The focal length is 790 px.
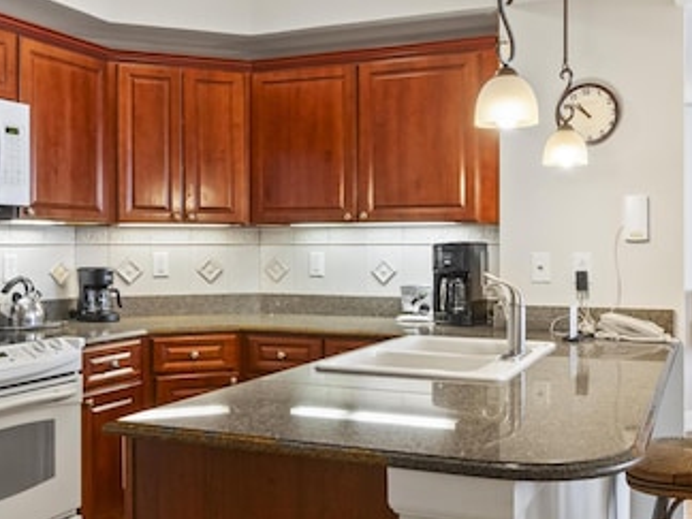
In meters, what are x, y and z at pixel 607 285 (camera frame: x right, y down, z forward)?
(1.05, 0.10, 3.16)

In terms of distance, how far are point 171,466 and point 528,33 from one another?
2.40 meters

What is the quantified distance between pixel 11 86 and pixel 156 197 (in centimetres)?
83

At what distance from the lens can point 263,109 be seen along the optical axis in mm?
3861

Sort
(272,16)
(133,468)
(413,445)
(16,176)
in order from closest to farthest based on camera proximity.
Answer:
(413,445) → (133,468) → (16,176) → (272,16)

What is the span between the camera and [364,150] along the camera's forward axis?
364 cm

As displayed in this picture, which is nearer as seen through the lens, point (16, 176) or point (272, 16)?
point (16, 176)

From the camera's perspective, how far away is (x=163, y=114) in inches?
147

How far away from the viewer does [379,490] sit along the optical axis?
145 cm

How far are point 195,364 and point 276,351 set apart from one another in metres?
0.36

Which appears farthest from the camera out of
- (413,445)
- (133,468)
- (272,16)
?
(272,16)

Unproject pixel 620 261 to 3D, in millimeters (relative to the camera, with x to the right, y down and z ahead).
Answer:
(1098, 7, 3145)

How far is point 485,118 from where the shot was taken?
2.03 metres

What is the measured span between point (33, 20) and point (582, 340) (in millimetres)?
2535

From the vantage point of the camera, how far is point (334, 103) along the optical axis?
146 inches

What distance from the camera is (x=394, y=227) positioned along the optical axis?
389cm

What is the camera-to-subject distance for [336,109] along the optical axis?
369 centimetres

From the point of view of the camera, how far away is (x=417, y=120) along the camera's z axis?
3521mm

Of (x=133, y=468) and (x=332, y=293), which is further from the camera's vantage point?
(x=332, y=293)

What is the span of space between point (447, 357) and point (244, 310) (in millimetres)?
1882

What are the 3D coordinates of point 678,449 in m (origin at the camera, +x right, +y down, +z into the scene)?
(1.04, 0.59, 2.48)

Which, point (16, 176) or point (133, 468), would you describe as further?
point (16, 176)

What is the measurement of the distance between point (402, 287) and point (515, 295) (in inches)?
62.4
